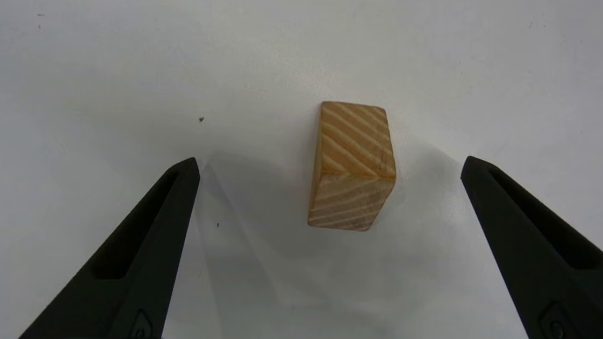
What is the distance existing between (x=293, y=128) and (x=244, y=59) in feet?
0.101

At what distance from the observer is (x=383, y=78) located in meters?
0.134

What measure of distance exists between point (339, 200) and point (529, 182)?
0.084m

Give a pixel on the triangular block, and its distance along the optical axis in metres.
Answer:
[351,168], 0.114 metres

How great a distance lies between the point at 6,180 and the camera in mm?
127

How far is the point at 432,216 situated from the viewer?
0.141 meters

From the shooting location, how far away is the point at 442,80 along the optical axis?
0.136 meters

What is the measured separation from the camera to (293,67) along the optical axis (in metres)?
0.131

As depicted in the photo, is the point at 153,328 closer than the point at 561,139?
Yes

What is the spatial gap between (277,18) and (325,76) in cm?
2.7

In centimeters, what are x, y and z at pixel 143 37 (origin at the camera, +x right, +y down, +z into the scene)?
(-5.6, -4.7, 12.6)

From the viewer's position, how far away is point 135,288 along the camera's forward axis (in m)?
0.073

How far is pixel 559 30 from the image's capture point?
0.449ft

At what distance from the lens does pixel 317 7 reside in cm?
12.9

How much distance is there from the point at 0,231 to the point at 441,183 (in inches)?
6.63

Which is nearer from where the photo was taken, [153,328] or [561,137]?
[153,328]

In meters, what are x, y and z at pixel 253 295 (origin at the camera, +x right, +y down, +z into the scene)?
(-0.019, 0.051, 0.139)

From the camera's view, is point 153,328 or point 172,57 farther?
point 172,57
